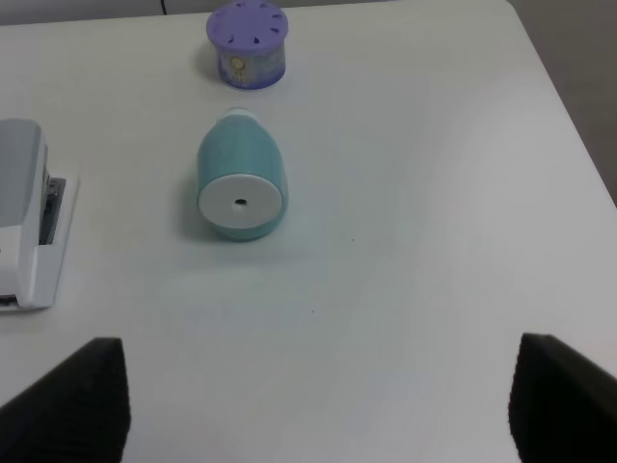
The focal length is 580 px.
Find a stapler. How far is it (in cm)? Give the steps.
Location: (24, 227)
Edge pixels: (39, 125), (39, 309)
Size in pixels = 309 − 125 = 184 px
Physical size ≈ 13.3 cm
Distance from the camera = focal length × physical size / size in pixels = 580 × 13.3 / 184 = 41.9 cm
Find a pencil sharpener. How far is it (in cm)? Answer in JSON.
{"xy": [239, 186], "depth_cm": 39.4}
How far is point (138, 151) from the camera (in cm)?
52.3
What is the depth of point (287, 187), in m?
0.49
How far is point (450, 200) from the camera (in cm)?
48.2
